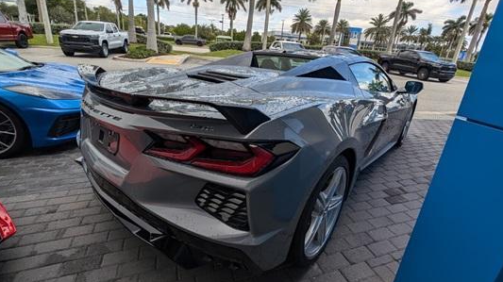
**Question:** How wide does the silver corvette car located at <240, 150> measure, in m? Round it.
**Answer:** 1.89 meters

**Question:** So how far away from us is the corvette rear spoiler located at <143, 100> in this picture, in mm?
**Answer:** 2875 millimeters

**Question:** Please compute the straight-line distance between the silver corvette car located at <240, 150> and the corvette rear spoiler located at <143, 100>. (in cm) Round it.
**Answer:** 95 centimeters

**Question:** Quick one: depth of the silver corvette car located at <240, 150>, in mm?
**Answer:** 2751 millimeters

